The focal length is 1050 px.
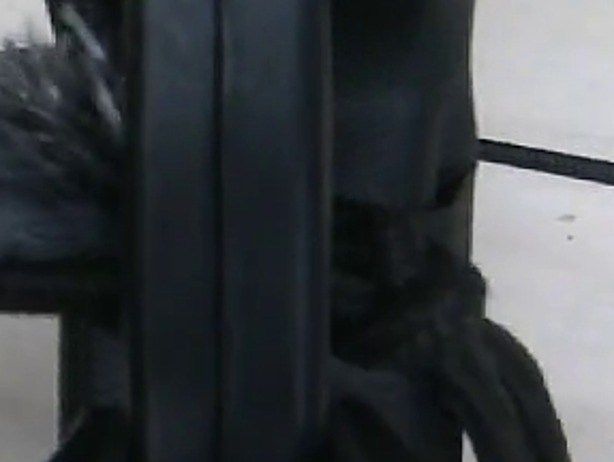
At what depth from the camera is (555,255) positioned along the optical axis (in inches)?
12.36

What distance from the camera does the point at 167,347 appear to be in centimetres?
10.3

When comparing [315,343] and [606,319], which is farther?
[606,319]

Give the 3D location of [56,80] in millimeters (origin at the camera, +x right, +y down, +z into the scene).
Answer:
(-31, -19, 130)

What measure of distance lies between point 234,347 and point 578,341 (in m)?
0.229

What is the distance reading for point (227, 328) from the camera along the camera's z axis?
4.04 inches

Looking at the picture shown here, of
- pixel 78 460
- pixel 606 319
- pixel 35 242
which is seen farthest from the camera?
pixel 606 319

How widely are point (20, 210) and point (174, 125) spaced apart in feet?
0.125

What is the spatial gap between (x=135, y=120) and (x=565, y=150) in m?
0.229

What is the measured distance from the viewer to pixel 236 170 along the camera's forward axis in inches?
4.03

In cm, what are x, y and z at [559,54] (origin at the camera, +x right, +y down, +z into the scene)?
(7.1, -5.0, 31.2)

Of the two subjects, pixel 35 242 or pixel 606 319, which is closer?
pixel 35 242

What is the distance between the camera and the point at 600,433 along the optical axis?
12.40 inches

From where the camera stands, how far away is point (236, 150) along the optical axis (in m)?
0.102

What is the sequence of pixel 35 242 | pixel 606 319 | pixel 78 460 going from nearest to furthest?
pixel 78 460
pixel 35 242
pixel 606 319

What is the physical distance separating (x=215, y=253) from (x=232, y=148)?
0.034ft

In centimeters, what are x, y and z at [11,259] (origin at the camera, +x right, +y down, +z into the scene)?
(-3.7, 0.4, 13.1)

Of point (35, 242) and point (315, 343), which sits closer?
point (315, 343)

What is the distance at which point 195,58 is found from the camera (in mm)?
102

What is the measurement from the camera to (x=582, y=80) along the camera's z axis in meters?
0.312

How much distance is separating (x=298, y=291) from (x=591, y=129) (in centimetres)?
22.7

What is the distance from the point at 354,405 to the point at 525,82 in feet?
0.687

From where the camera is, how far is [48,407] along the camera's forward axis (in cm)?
32.3
